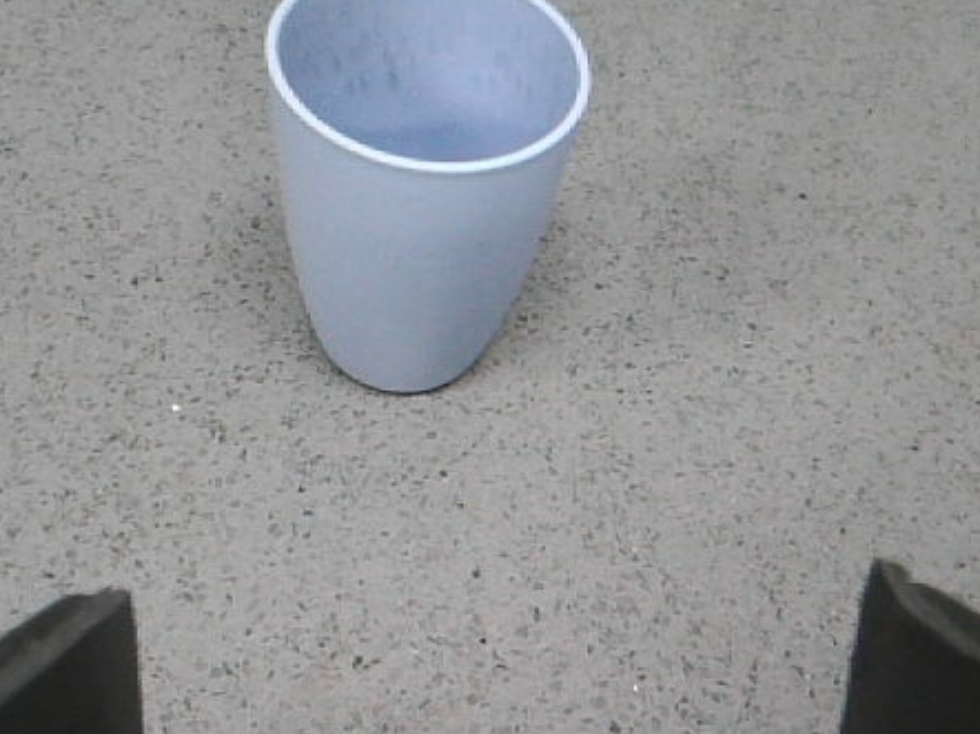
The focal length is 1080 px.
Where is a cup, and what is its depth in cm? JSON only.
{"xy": [431, 94], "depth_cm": 31.1}
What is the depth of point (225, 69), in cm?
40.3
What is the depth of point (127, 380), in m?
0.319
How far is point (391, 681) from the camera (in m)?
0.279
